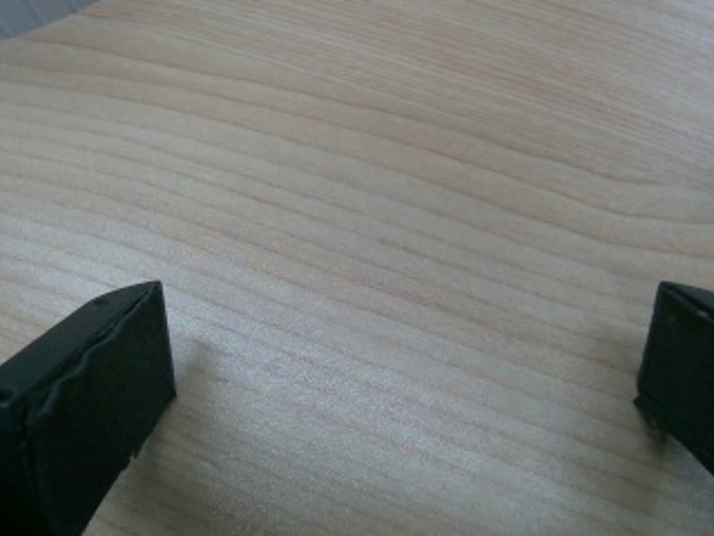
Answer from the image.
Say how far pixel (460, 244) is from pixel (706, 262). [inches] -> 2.1in
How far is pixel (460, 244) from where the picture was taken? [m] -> 0.109m
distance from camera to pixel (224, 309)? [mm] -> 103mm
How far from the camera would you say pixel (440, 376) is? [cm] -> 9.6cm
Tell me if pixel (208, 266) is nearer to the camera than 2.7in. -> no
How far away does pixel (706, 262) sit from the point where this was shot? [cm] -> 10.6cm
